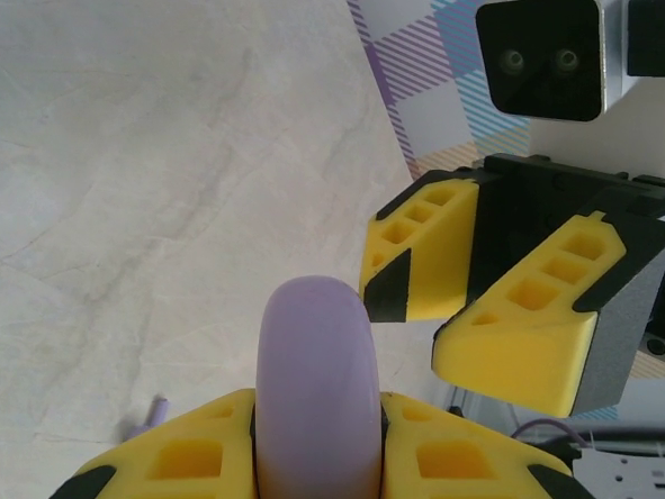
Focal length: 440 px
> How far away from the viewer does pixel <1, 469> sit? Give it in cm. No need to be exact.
17cm
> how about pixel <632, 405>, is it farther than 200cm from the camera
no
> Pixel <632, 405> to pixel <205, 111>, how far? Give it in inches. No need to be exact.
31in
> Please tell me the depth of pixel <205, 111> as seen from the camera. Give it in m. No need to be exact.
0.30m
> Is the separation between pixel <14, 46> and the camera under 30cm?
yes
